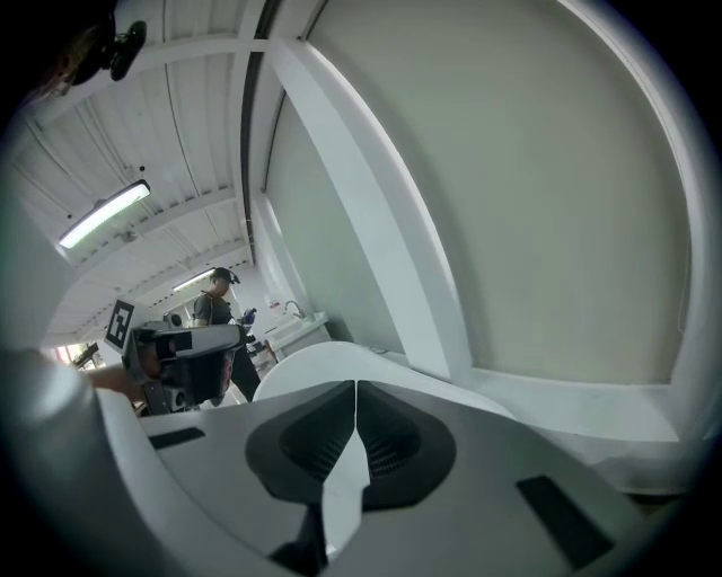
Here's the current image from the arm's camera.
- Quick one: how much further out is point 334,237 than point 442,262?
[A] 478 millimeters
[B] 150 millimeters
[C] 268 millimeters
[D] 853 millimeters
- [A] 478 millimeters
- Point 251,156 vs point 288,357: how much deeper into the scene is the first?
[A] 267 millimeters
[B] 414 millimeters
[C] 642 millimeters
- [A] 267 millimeters
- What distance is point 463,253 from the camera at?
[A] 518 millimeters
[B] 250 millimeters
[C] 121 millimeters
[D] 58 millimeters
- [A] 518 millimeters
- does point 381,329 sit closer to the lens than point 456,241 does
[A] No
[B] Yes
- [A] No
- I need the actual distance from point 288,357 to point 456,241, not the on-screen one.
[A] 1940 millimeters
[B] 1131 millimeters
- [B] 1131 millimeters
